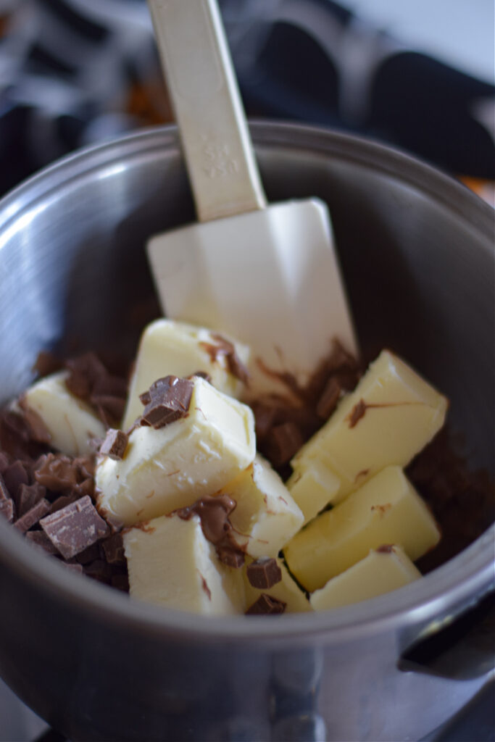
Input: I'm curious how wide the spatula blade is.
Output: 6.5 centimeters
Input: The butter cube at [368, 433]: how long?
Output: 5.4 centimeters
Input: What's the butter cube at [368, 433]'s width?
Output: 2.7 centimeters
Input: What width must the gripper clear to close on the chocolate chunk at [74, 527]?
Output: 1.5 centimeters
Input: I'm trying to tell which is farther from the camera, the chocolate chunk at [74, 527] or the spatula blade.
Output: The spatula blade
